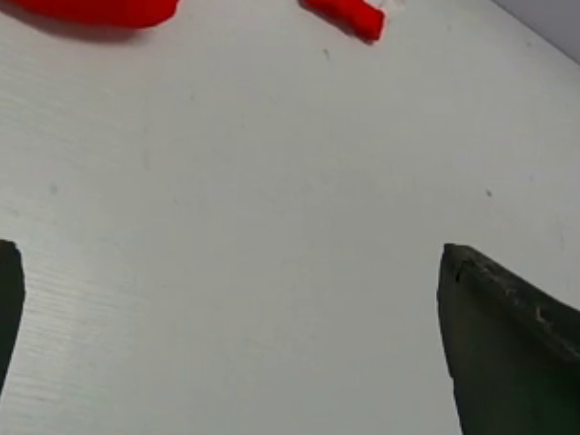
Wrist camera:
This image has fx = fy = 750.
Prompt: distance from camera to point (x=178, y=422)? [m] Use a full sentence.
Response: In this image, the depth of point (x=178, y=422) is roughly 0.438 m.

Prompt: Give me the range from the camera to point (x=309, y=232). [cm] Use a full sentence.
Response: Point (x=309, y=232) has a depth from the camera of 53.5 cm.

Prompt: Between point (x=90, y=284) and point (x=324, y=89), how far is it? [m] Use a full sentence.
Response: Going straight from point (x=324, y=89) to point (x=90, y=284) covers 0.251 m.

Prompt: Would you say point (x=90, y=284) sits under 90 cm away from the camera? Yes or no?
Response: Yes

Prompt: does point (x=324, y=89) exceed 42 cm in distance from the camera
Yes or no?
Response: Yes

